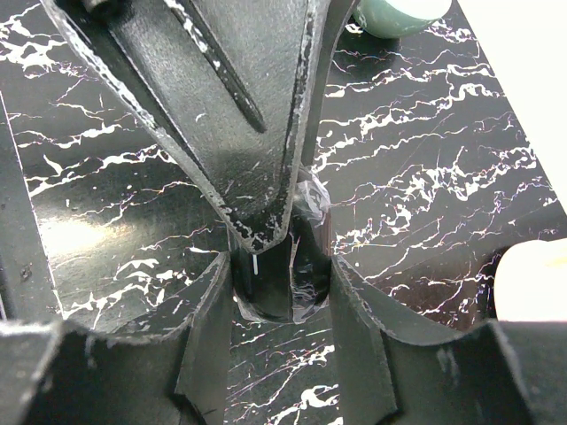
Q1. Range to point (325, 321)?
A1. 7.7 cm

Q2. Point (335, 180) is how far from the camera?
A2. 42.3 cm

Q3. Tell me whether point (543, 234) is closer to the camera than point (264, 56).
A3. no

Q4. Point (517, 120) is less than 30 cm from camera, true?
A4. no

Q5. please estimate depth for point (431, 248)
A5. 44.8 cm

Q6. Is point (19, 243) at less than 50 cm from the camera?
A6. yes

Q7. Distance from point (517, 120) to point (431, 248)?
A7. 32.5 cm

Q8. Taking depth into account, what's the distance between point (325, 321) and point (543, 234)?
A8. 60.0 cm

